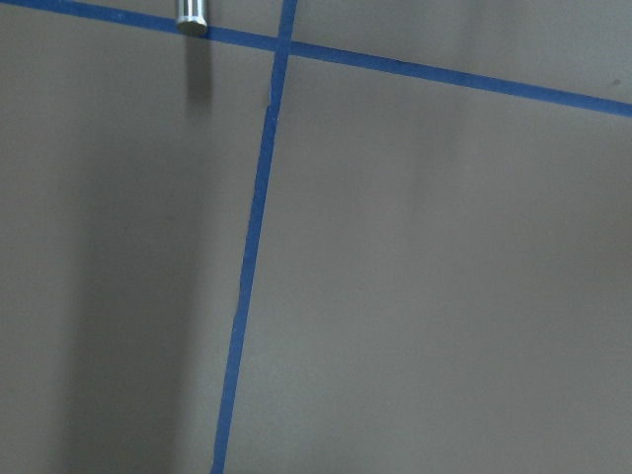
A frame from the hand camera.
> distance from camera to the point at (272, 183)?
13.4 in
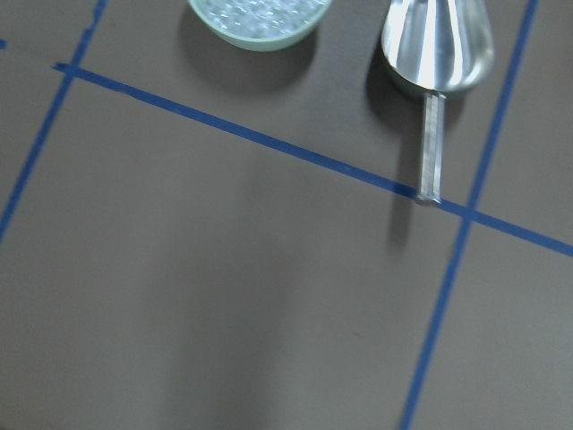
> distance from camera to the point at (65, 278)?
14.8 in
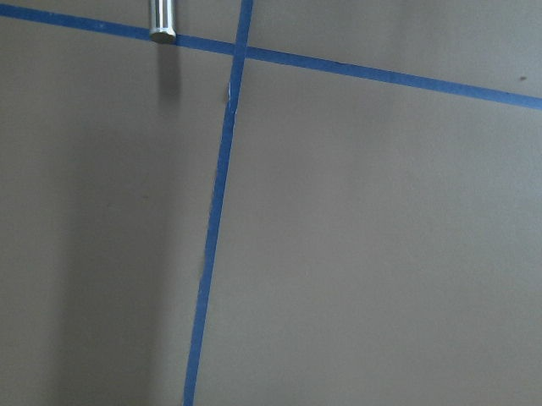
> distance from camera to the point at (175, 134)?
13.4 in
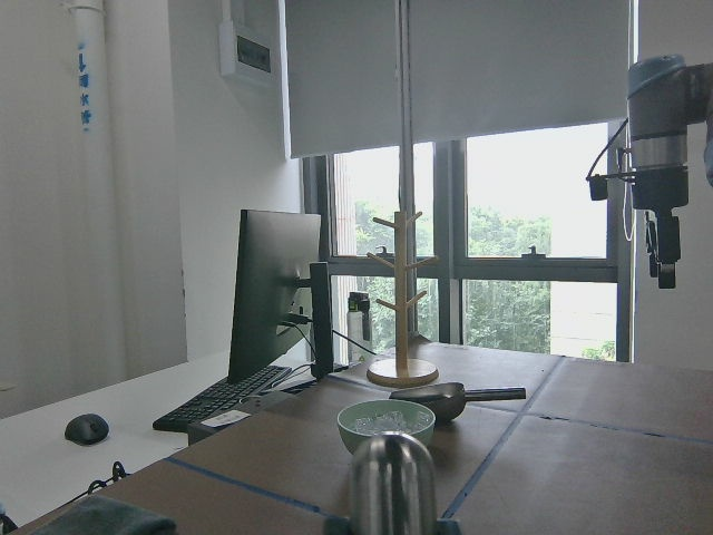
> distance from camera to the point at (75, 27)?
91.8 in
